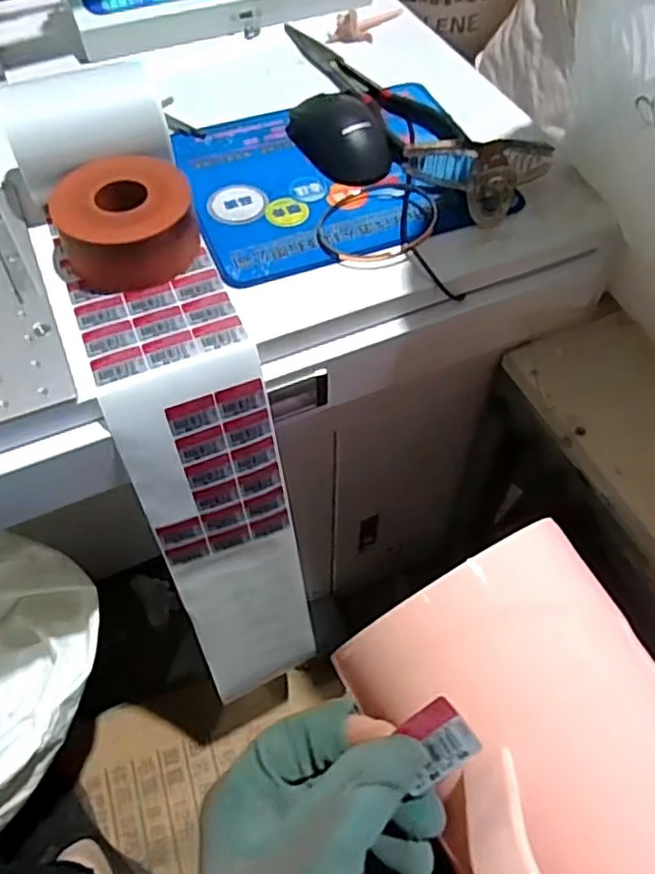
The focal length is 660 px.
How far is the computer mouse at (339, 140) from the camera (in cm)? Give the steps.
Edges: (287, 134), (388, 135)
Physical size ~ 8.6 cm
Size in pixels = sqrt((388 - 287)**2 + (135 - 134)**2) = 101 px
Distance from the camera = focal length * physical size / size in pixels = 660 * 8.6 / 101 = 56.2 cm
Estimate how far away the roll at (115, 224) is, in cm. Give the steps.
Edges: (51, 224), (197, 224)
Physical size ~ 10.7 cm
Size in pixels = 197 - 51 = 146 px
Distance from the camera = focal length * physical size / size in pixels = 660 * 10.7 / 146 = 48.4 cm
